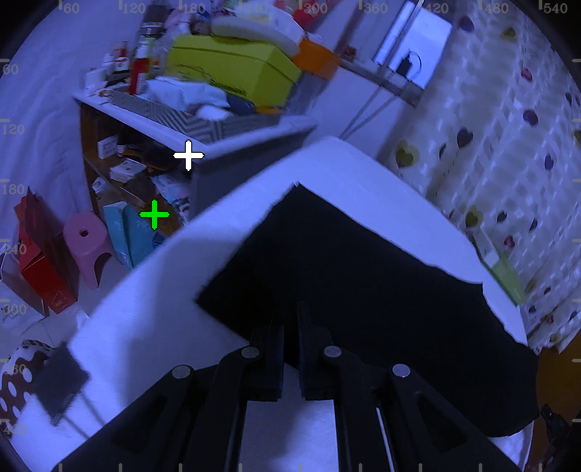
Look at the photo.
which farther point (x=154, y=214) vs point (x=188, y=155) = point (x=154, y=214)
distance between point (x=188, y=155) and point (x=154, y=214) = 279 millimeters
